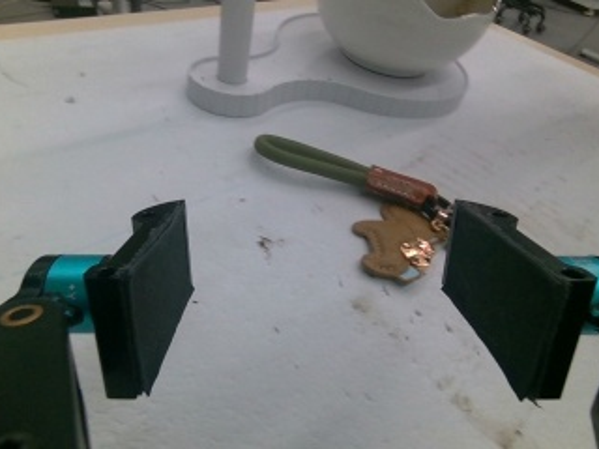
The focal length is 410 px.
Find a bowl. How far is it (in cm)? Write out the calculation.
Pixel: (403, 36)
Opposite edges: (334, 38), (480, 38)
Apparent size = 480 - 334 = 146 px
Physical size ~ 10.4 cm
Depth = focal length * physical size / apparent size = 410 * 10.4 / 146 = 29.2 cm
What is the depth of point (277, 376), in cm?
14.5
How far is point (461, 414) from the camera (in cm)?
14.7
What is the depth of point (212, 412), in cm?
13.3
